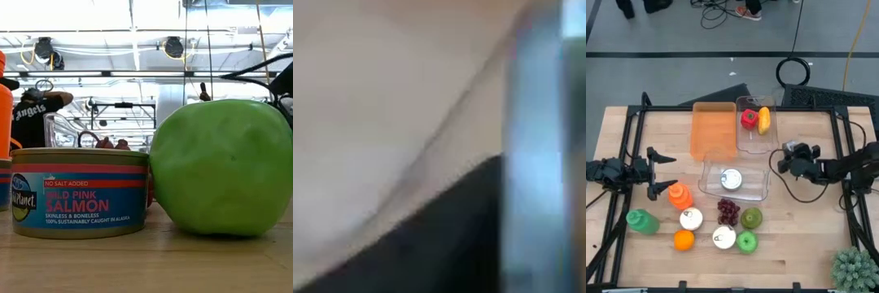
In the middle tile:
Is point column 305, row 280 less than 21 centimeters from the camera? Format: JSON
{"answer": true}
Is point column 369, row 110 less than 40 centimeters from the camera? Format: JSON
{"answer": true}
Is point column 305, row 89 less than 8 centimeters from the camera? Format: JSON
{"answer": false}
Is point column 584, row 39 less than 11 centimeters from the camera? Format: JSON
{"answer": true}
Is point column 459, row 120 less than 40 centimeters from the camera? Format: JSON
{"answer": true}
